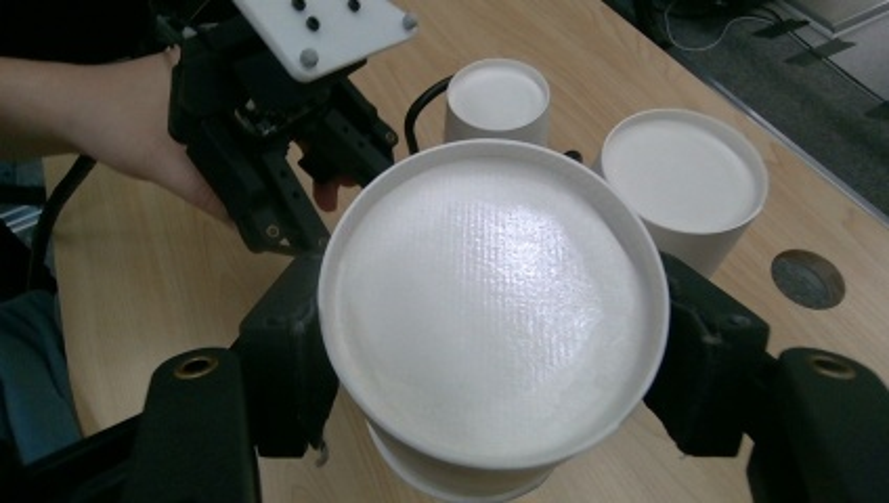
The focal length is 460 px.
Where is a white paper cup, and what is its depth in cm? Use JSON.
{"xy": [491, 315], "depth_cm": 7.7}
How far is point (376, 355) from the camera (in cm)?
7.5
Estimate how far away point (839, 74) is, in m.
1.30
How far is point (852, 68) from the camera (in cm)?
130.9
